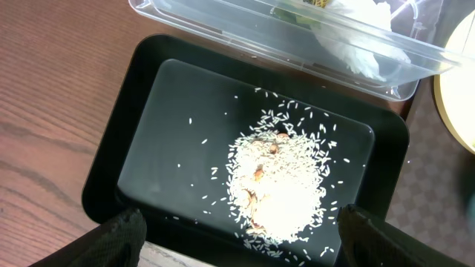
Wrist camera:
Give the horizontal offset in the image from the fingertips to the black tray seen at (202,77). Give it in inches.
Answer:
Left 1.6 in
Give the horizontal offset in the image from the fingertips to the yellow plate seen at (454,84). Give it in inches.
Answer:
Right 9.0 in
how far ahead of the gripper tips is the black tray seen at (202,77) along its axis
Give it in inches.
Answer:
7.6 in
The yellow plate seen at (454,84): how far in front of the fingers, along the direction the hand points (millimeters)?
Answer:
180 mm
